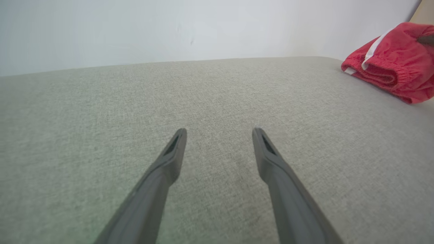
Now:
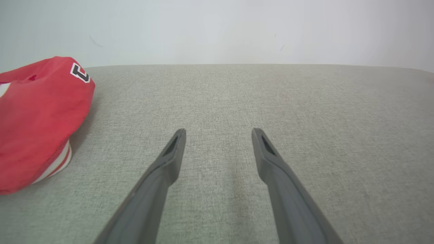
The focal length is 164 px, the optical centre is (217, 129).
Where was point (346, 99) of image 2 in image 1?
[256, 103]
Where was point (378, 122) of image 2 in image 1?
[298, 133]
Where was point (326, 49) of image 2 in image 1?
[239, 44]
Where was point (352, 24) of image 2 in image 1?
[260, 17]
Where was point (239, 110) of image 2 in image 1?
[64, 157]
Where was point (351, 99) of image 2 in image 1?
[263, 102]
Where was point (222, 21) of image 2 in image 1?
[103, 8]
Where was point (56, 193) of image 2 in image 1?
out of view
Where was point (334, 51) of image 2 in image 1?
[247, 46]
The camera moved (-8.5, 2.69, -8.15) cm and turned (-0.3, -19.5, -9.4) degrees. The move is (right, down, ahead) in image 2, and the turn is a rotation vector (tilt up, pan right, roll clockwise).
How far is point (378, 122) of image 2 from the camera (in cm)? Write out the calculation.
Match in image 1: (298, 133)
Lens distortion: too large to triangulate
Estimated depth ~ 19.5 cm
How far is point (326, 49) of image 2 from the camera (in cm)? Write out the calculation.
Match in image 1: (239, 44)
Lens distortion: small
With the camera's turn undone = (239, 44) rotated by (0.3, 19.5, 9.4) degrees = (317, 42)
Disparity in x = 317 - 326 = -9 px, too small to triangulate
Estimated depth ~ 51.5 cm
